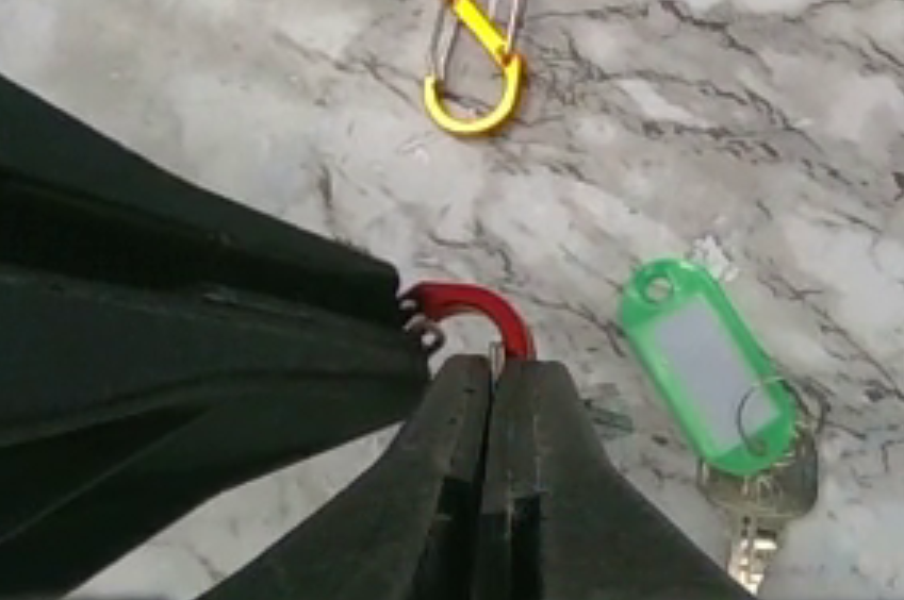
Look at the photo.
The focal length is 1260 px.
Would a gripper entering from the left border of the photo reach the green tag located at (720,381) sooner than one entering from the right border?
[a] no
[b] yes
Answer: a
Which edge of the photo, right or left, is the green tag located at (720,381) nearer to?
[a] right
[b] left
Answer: a
